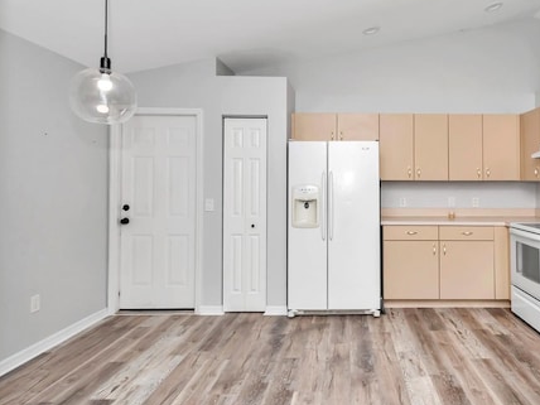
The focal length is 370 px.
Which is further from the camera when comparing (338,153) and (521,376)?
(338,153)

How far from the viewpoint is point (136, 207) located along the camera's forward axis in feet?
12.8

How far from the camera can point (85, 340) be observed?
3.31 meters

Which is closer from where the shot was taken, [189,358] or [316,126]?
[189,358]

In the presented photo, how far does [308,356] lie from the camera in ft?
9.02

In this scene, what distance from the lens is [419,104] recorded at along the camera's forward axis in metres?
4.13

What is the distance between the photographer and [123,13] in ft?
8.94

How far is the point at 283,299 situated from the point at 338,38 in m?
2.70

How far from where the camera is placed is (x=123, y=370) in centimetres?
272

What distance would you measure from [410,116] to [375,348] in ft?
7.89

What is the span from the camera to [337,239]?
356 cm

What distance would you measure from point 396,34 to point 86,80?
314 cm

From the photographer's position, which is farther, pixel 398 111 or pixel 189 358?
pixel 398 111

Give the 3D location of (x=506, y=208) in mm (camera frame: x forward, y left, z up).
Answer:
(3968, -2721, -74)

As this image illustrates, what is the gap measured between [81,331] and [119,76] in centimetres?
237

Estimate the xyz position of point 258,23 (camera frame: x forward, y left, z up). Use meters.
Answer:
(3.16, 0.08, 1.51)

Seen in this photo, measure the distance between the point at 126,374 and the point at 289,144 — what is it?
224cm

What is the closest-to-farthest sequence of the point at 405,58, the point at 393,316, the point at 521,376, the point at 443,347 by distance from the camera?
1. the point at 521,376
2. the point at 443,347
3. the point at 393,316
4. the point at 405,58

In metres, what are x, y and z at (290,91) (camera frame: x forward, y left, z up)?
(4.04, -0.24, 1.20)

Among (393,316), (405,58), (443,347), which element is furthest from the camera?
(405,58)

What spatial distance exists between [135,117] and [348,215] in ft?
7.49

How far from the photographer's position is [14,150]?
112 inches

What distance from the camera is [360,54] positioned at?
13.8 feet
